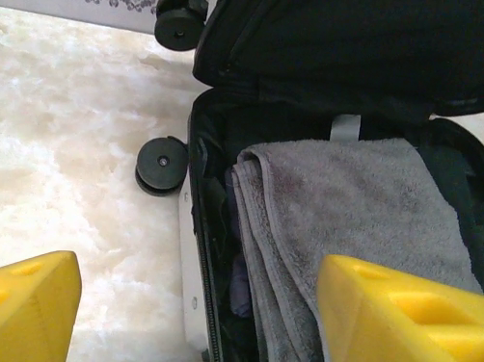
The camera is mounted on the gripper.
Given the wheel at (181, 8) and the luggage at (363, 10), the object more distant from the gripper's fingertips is the wheel.
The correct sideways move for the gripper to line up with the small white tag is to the right.
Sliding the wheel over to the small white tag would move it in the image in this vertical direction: down.
